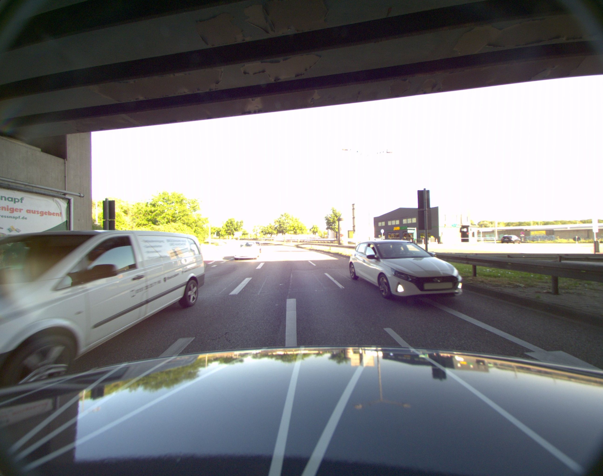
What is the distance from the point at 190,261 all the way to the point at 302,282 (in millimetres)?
4124

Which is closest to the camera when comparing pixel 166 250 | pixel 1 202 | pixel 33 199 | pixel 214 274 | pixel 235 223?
pixel 166 250

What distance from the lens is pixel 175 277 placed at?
15.5ft

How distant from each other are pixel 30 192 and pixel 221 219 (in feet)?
204

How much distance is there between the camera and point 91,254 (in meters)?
2.96

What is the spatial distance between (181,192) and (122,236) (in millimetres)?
50642

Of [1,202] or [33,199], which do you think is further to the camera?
[33,199]

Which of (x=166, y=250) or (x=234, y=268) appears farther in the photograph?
(x=234, y=268)

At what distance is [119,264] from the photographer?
3.41 meters

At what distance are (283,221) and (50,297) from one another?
5737cm

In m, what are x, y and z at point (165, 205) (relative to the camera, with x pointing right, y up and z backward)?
(-37.12, 9.52, -57.32)

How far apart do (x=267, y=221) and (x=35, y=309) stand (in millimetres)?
70901

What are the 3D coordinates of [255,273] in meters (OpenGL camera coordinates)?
(-2.49, -1.73, -11.12)

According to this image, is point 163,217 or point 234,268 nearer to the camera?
point 234,268

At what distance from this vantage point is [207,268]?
14.4m

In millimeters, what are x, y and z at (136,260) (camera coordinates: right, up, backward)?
(-2883, -345, -3677)

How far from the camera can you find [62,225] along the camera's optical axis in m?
7.35

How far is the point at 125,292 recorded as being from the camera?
3301mm

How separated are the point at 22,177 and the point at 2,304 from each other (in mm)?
7449

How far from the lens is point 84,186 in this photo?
323 inches

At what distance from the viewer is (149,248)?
413 centimetres

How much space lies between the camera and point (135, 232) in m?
40.5

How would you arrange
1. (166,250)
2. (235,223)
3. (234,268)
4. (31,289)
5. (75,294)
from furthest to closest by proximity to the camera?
(235,223)
(234,268)
(166,250)
(75,294)
(31,289)
